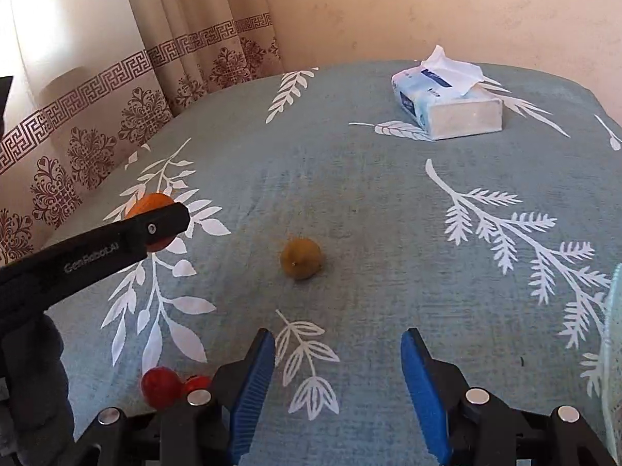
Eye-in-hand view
Query: Suppose the tissue pack and the brownish kiwi-like fruit at pixel (300, 258) swapped spots. In the image, which side of the tissue pack would the brownish kiwi-like fruit at pixel (300, 258) then be on: right or left?
Result: Right
Query: Which side should I shove the tissue pack from, left or right, so it slides out of the frame across the closer side edge?
Result: Left
Query: Assuming the mandarin at pixel (147, 203) and the tissue pack were identical in real size, which would cover more pixels, the mandarin at pixel (147, 203) or the tissue pack?
Result: The mandarin
Query: Pushing it away from the image centre, which direction does the mandarin at pixel (147, 203) go: left or right?
Result: Left
Query: Suppose a laser rangefinder on the camera measures both. Which reflection returns later, the mandarin at pixel (147, 203) or the tissue pack?
Result: The tissue pack
Query: In image coordinates where x increases rightward, what sign, positive or negative, does the horizontal displacement from the brownish kiwi-like fruit at pixel (300, 258) to the mandarin at pixel (147, 203) have?
Result: Negative
